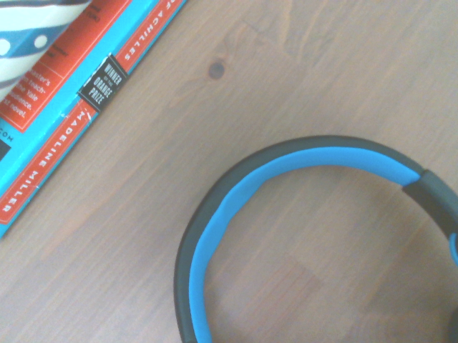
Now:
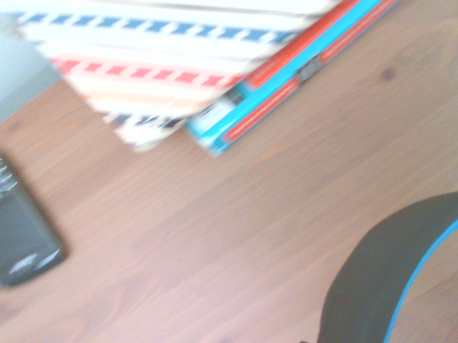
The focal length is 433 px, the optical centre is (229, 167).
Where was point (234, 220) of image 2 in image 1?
out of view
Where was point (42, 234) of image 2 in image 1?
out of view
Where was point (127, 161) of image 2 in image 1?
out of view
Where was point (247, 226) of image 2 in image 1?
out of view
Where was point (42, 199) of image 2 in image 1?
out of view
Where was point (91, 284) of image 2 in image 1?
out of view
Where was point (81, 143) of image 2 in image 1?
out of view
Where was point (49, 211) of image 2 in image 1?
out of view
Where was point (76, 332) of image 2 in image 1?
out of view
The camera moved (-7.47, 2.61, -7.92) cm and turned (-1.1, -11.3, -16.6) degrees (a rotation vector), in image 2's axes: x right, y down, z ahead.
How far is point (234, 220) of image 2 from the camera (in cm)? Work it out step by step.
Same point in image 1: out of view, so can't triangulate
Estimated depth: about 29.6 cm
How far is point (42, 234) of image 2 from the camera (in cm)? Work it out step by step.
Same point in image 1: out of view, so can't triangulate
Estimated depth: about 29.7 cm
